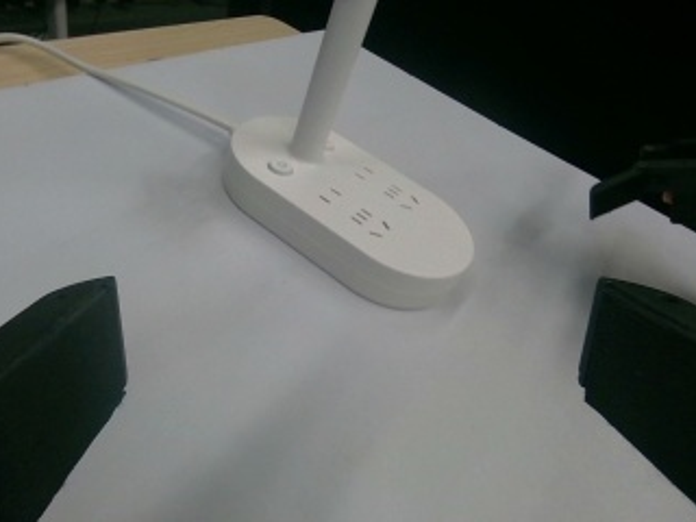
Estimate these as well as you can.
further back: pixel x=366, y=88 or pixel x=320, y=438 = pixel x=366, y=88
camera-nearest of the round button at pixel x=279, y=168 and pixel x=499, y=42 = round button at pixel x=279, y=168
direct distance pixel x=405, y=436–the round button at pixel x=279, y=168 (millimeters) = 171
